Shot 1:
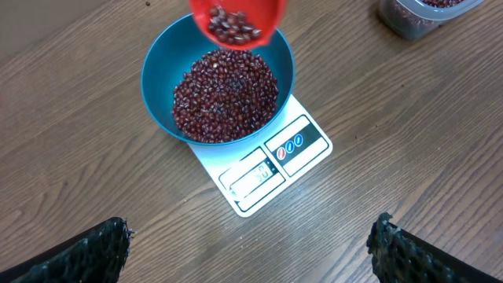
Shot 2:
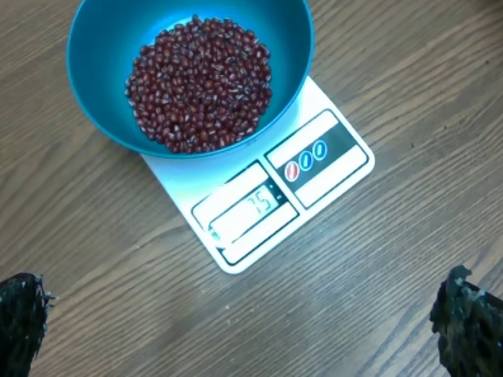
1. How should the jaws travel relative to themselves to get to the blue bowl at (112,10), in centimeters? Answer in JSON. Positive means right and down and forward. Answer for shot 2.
{"right_cm": -10.1, "down_cm": -3.1, "forward_cm": 25.6}
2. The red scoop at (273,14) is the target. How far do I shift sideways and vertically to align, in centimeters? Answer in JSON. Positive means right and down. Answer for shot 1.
{"right_cm": 1.4, "down_cm": -7.4}
